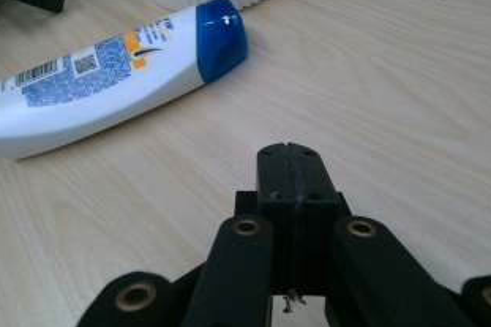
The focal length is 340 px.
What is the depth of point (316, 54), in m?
0.228
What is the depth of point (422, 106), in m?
0.190
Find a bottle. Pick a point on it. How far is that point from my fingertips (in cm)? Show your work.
Where the fingertips would meet: pixel (277, 165), depth ≈ 11.2 cm
Bottle: pixel (93, 87), depth ≈ 19.8 cm
Forward = object depth − fingertip depth = 19.8 − 11.2 = 8.6 cm
Right of the fingertips ≈ -9.9 cm
Down from the fingertips ≈ -4.0 cm
Distance = √(forward² + right² + down²) = √(8.6² + (-9.9)² + (-4.0)²) = 13.7 cm
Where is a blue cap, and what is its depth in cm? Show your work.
Pixel: (221, 33)
Edge pixels: (198, 40), (246, 38)
Apparent size = √((246 − 198)² + (40 − 38)²) = 48 px
Real size ≈ 3.1 cm
Distance = focal length × real size ÷ apparent size = 340 × 3.1 ÷ 48 = 22.0 cm
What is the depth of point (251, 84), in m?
0.221
